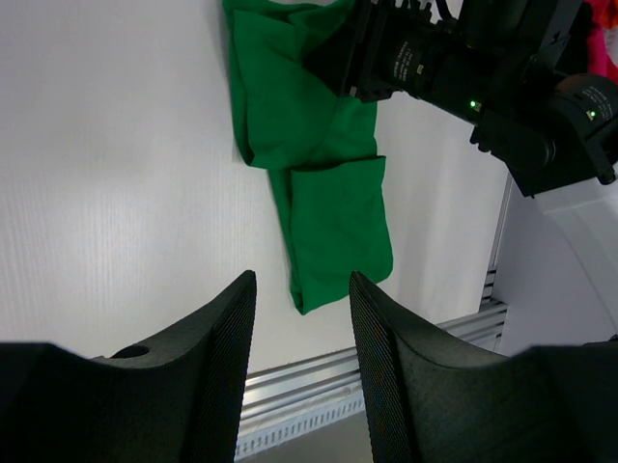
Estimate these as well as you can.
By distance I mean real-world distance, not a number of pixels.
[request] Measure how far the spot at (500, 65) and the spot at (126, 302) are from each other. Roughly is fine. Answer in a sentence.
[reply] The distance is about 40 cm.
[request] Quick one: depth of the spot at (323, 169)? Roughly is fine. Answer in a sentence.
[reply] It's about 45 cm away.
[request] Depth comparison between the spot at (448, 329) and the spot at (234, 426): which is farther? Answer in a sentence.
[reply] The spot at (448, 329) is further away.
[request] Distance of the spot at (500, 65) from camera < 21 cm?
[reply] no
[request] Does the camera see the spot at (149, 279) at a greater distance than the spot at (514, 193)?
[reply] no
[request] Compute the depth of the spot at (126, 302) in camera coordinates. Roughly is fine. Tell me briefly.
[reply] Looks like 40 cm.
